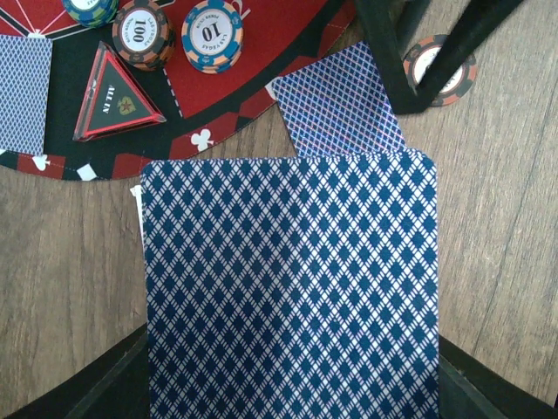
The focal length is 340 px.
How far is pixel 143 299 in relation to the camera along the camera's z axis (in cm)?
24.8

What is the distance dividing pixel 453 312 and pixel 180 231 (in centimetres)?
18.8

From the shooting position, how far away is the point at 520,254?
0.635ft

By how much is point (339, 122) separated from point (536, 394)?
0.197 metres

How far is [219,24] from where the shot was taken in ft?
0.686

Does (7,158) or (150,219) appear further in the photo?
(7,158)

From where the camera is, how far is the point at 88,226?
0.254 metres

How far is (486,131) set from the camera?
19.3cm

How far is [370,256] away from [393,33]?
96 millimetres

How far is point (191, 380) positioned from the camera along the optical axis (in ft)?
0.245

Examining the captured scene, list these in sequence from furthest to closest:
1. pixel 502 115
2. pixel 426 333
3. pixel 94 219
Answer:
pixel 94 219 > pixel 502 115 > pixel 426 333

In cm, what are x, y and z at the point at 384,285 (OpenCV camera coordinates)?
(2.1, 1.5, 6.9)

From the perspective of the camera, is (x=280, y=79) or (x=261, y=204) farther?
(x=280, y=79)

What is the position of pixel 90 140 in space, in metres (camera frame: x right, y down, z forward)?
(-0.140, -0.053, 0.246)

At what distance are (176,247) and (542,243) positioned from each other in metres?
0.206

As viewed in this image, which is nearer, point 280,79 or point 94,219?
point 280,79

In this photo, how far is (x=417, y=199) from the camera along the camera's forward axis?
69mm

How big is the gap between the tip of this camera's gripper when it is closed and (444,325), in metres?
0.150

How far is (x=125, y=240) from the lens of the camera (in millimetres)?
248

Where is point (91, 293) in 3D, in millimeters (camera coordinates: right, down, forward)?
(-146, 62, 258)

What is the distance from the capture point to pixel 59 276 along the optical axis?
263 mm

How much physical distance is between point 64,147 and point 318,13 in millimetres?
203

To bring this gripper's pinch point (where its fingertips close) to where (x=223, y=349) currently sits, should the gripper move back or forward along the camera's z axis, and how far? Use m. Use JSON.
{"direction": "back", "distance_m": 0.021}

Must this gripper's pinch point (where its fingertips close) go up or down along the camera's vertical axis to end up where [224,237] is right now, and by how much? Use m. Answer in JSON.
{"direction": "up", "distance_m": 0.029}

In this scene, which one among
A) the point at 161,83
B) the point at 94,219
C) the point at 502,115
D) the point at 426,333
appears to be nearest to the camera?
the point at 426,333

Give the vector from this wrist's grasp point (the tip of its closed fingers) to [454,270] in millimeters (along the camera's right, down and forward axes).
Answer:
(102, 0, 107)
